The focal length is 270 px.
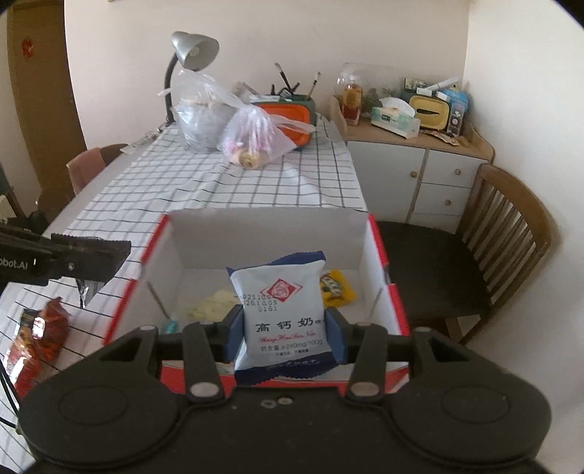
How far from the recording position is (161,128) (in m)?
0.927

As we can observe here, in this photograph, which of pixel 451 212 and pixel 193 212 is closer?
pixel 193 212

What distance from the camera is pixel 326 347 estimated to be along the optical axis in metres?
0.132

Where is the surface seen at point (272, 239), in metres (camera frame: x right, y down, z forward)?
(-0.020, -0.013, 0.374)

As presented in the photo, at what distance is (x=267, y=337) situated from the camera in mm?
133

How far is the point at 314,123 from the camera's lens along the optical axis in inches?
27.53

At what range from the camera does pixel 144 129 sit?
1070mm

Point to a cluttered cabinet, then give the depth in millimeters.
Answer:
(420, 160), 818 millimeters

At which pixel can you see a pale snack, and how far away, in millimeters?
(211,308), 314 millimeters

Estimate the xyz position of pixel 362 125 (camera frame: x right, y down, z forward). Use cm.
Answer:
(27.0, -43.7, 87.3)

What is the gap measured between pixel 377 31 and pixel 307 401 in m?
1.202

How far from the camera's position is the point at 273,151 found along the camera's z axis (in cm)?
63.3

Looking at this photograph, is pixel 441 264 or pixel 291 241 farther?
pixel 441 264

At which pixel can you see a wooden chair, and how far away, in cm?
(503, 247), 70.5 cm

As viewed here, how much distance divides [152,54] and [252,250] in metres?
1.075

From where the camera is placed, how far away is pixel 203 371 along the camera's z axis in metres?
0.064

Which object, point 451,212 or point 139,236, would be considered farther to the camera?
point 451,212

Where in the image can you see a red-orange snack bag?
(36, 339)

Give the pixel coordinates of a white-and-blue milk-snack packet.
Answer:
(282,317)

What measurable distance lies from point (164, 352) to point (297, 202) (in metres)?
0.488

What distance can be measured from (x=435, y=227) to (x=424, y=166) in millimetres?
289

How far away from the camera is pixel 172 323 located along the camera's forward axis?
33.4 cm
